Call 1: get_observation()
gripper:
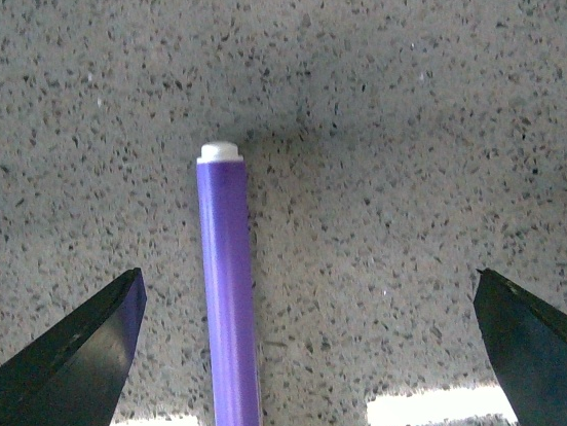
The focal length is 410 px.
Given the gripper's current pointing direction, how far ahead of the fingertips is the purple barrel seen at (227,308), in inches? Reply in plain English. The purple barrel seen at (227,308) is 0.8 inches ahead.
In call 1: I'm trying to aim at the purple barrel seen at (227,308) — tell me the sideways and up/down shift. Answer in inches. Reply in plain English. 0.9 inches to the left and 1.1 inches down, roughly.
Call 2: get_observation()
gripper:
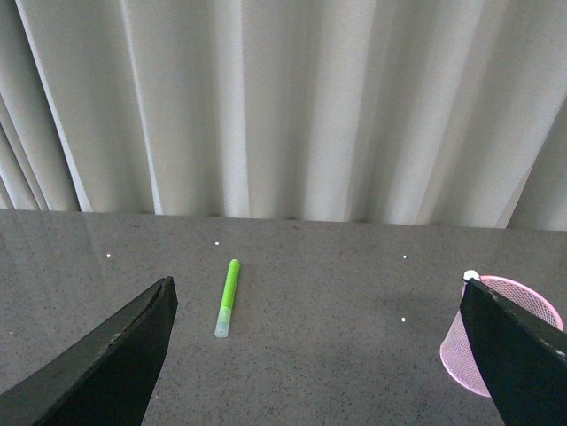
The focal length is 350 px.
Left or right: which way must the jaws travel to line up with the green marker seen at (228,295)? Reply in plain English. Left, as far as I can tell.
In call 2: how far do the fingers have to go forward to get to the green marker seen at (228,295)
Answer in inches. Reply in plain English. Approximately 10.9 inches.
